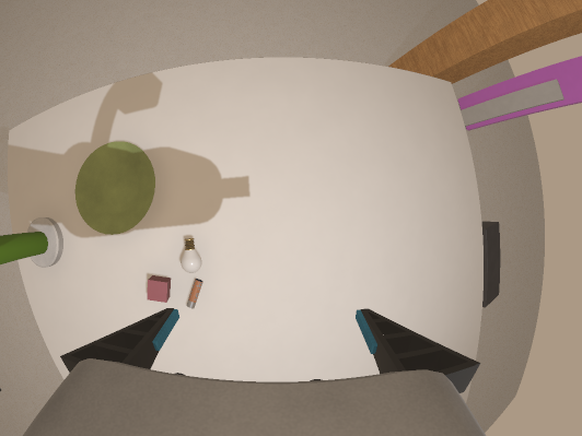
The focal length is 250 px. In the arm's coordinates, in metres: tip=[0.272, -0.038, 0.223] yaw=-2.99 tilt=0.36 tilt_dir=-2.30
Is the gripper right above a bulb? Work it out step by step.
Bulb: pixel (190, 257)
Spot straight below the gripper: (227, 248)
Offset right in the image ≈ -0.060 m
Offset up in the image ≈ -0.007 m
Image right, in the arm's axes = (cos(yaw), sin(yaw)) = (cos(-2.99), sin(-2.99)) = (-0.989, -0.151)
Image up, in the arm's axes = (-sin(yaw), cos(yaw)) = (0.151, -0.989)
Move = offset right · image right + offset up · image up = -0.060 · (-0.989, -0.151) + (-0.007) · (0.151, -0.989) = (0.058, 0.016) m
New position = tip + move = (0.272, -0.038) + (0.058, 0.016) = (0.330, -0.022) m
Distance to move = √(0.058² + 0.016²) = 0.060 m
Lined up (within 0.02 m)? 0.060 ≥ 0.02, so no
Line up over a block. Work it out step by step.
Block: pixel (159, 289)
Spot straight below the gripper: (227, 248)
Offset right in the image ≈ -0.116 m
Offset up in the image ≈ -0.055 m
Image right, in the arm's axes = (cos(yaw), sin(yaw)) = (cos(-2.99), sin(-2.99)) = (-0.989, -0.151)
Image up, in the arm's axes = (-sin(yaw), cos(yaw)) = (0.151, -0.989)
Move = offset right · image right + offset up · image up = -0.116 · (-0.989, -0.151) + (-0.055) · (0.151, -0.989) = (0.106, 0.072) m
New position = tip + move = (0.272, -0.038) + (0.106, 0.072) = (0.378, 0.034) m
Distance to move = √(0.106² + 0.072²) = 0.128 m
Lined up already (within 0.02 m)? 0.128 ≥ 0.02, so no
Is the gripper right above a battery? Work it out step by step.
Battery: pixel (194, 293)
Spot straight below the gripper: (227, 248)
Offset right in the image ≈ -0.061 m
Offset up in the image ≈ -0.070 m
Image right, in the arm's axes = (cos(yaw), sin(yaw)) = (cos(-2.99), sin(-2.99)) = (-0.989, -0.151)
Image up, in the arm's axes = (-sin(yaw), cos(yaw)) = (0.151, -0.989)
Move = offset right · image right + offset up · image up = -0.061 · (-0.989, -0.151) + (-0.070) · (0.151, -0.989) = (0.050, 0.078) m
New position = tip + move = (0.272, -0.038) + (0.050, 0.078) = (0.322, 0.040) m
Distance to move = √(0.050² + 0.078²) = 0.093 m
Lined up (within 0.02 m)? 0.093 ≥ 0.02, so no
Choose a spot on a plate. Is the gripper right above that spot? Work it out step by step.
Plate: pixel (115, 187)
Spot straight below the gripper: (227, 248)
Offset right in the image ≈ -0.196 m
Offset up in the image ≈ 0.109 m
Image right, in the arm's axes = (cos(yaw), sin(yaw)) = (cos(-2.99), sin(-2.99)) = (-0.989, -0.151)
Image up, in the arm's axes = (-sin(yaw), cos(yaw)) = (0.151, -0.989)
Move = offset right · image right + offset up · image up = -0.196 · (-0.989, -0.151) + 0.109 · (0.151, -0.989) = (0.210, -0.078) m
New position = tip + move = (0.272, -0.038) + (0.210, -0.078) = (0.482, -0.116) m
Distance to move = √(0.210² + (-0.078)²) = 0.224 m
Lined up (within 0.02 m)? 0.224 ≥ 0.02, so no
